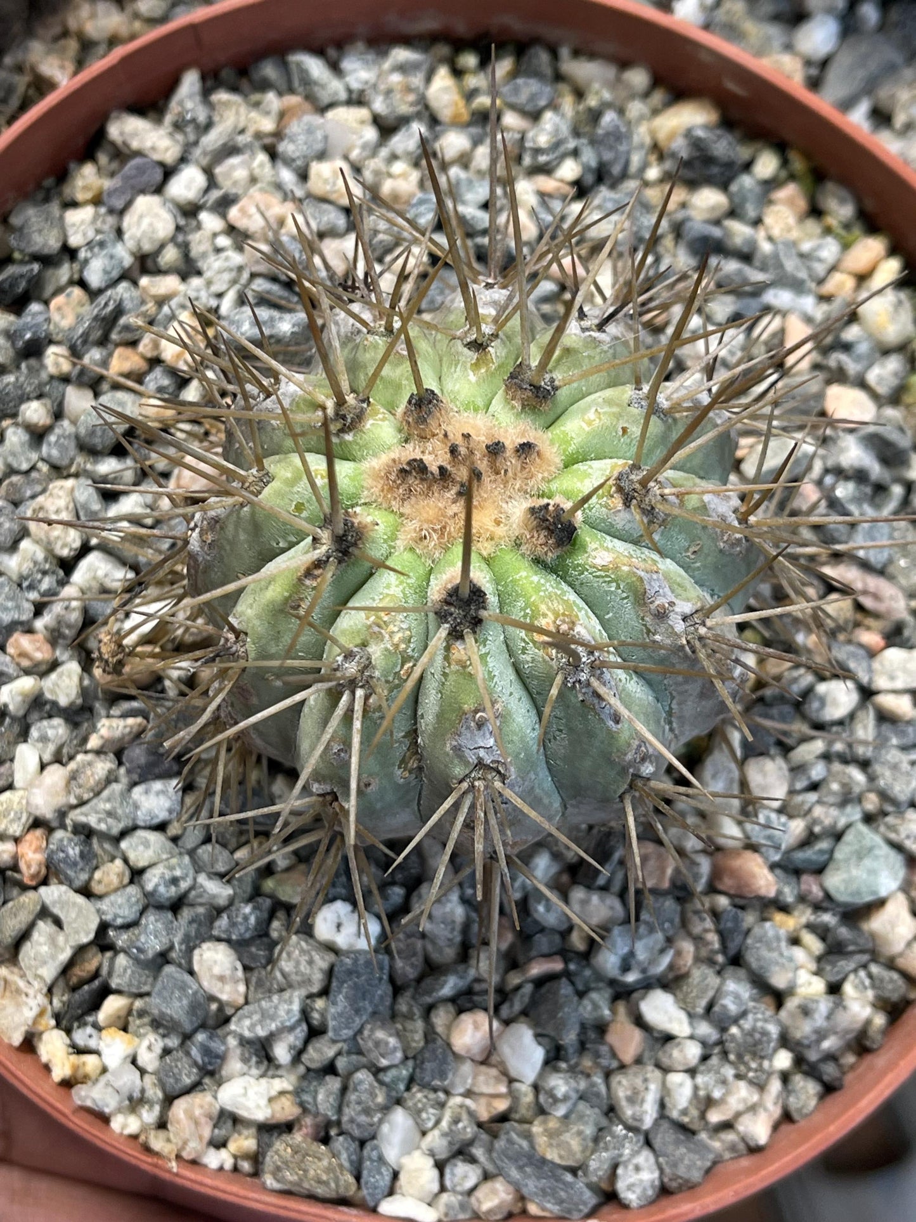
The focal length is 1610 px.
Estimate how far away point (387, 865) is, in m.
0.22
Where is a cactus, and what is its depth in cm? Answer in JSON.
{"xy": [471, 545], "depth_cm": 17.3}
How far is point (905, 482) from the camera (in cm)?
24.3
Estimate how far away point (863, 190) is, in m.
0.25
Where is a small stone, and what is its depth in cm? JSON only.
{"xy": [307, 1170], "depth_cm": 20.7}
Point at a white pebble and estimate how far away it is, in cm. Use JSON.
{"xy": [250, 1096], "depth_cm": 20.9}
